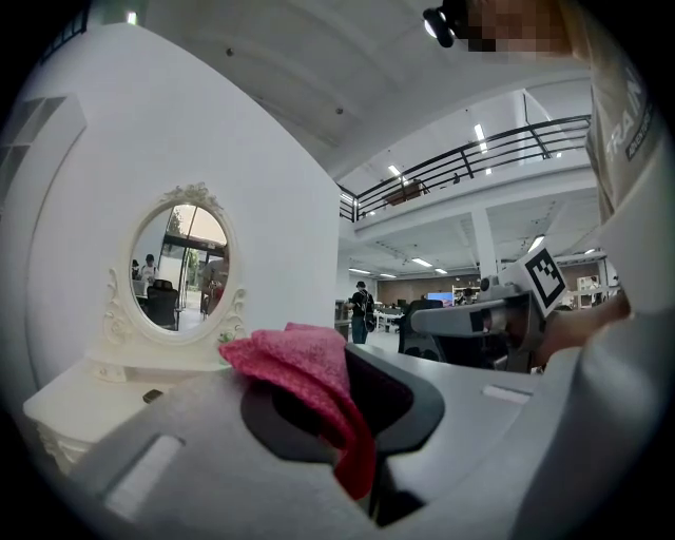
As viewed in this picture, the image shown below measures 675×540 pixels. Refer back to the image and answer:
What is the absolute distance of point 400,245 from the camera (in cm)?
425.8

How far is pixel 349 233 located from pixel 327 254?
2.630 metres

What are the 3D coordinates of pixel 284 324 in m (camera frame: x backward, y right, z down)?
(-0.880, -0.309, 0.341)

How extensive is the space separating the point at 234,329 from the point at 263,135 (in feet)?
4.048

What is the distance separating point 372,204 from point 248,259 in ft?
11.517

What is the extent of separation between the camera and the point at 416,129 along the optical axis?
2.872 meters

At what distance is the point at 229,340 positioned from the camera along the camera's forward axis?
0.574m

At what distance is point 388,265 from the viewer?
17.767ft

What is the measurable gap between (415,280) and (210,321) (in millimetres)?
6294

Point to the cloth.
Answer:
(301, 364)

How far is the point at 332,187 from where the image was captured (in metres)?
1.273

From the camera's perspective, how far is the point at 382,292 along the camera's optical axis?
6.007 metres

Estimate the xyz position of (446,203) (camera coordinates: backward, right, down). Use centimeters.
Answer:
(-215.9, 176.6, -102.3)

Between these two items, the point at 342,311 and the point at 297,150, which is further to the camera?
the point at 342,311

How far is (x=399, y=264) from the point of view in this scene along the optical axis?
207.92 inches

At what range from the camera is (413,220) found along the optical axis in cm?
265.4

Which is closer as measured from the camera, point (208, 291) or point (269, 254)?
point (208, 291)

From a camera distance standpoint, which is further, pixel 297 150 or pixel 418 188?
pixel 418 188
